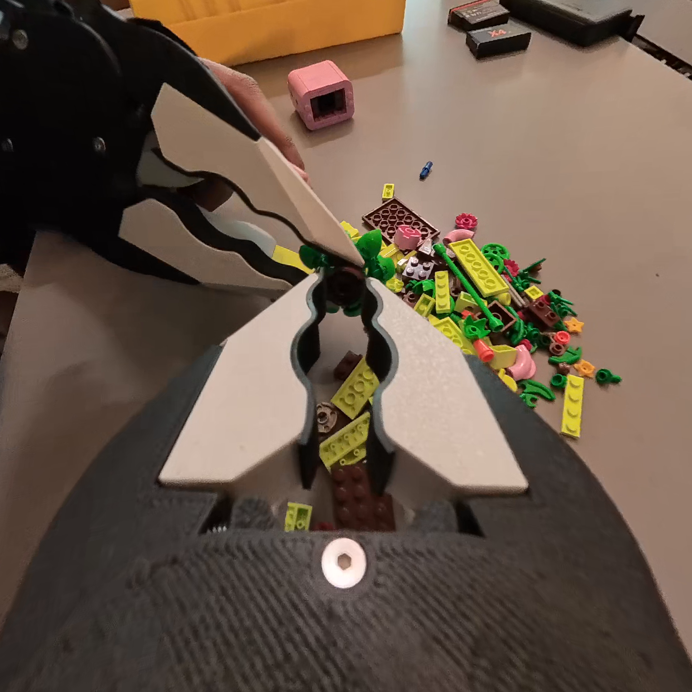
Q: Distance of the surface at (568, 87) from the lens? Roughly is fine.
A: 32 centimeters
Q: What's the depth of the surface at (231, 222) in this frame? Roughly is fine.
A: 19 centimeters
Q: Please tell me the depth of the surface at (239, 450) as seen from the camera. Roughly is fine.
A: 7 centimeters
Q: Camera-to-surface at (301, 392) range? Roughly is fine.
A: 8 centimeters
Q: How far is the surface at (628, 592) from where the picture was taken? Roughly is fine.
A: 5 centimeters
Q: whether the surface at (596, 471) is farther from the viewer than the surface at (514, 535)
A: yes
